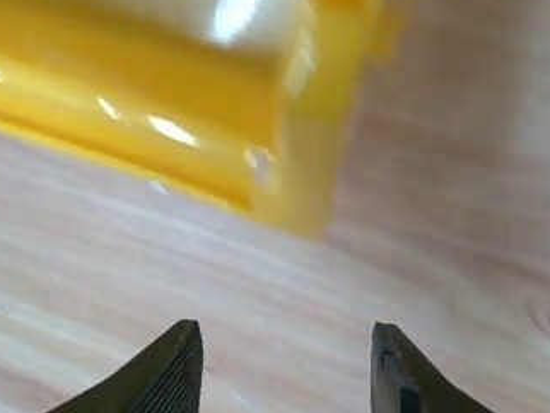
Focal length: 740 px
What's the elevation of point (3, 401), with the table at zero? approximately 0.0 centimeters
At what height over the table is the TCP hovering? approximately 4.6 centimeters
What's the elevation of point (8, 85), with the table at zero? approximately 4.4 centimeters
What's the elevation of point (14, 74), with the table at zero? approximately 4.4 centimeters
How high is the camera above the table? approximately 17.2 centimeters
